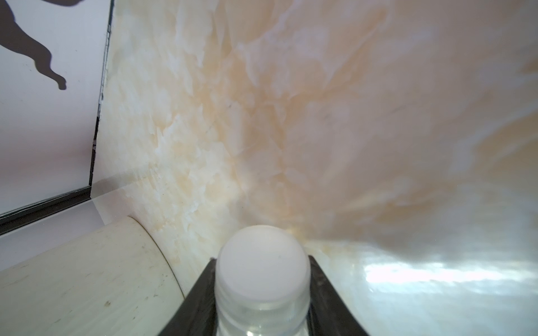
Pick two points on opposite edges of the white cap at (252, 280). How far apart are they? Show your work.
Real size ≈ 3.6 cm
Edges: (215, 280), (309, 280)
Size in pixels = 309 - 215 = 94 px
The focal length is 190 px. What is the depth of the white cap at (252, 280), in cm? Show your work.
Distance = focal length × real size / size in pixels = 190 × 3.6 / 94 = 7.3 cm
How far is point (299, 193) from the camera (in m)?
0.103
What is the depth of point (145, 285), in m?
0.255
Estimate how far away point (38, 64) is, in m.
0.212
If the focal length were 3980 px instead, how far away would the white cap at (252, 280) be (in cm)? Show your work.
Distance = focal length × real size / size in pixels = 3980 × 3.6 / 94 = 152.4 cm
